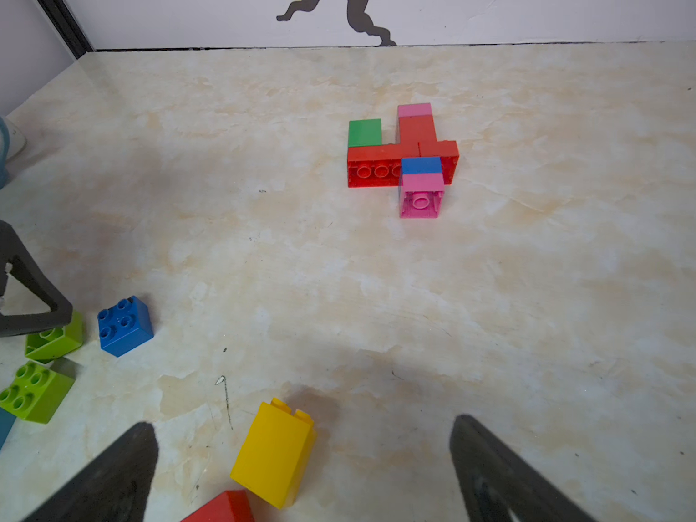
Can you tell me the distance from the gripper's fingers to the yellow brick at (272, 457)? Use a full sentence. The gap between the jaw tips and the yellow brick at (272, 457) is about 0.086 m.
whats the distance to the red brick at (216, 520) from the gripper fingers
Use a full sentence. Distance from the claw tips to the red brick at (216, 520) is estimated at 0.104 m.
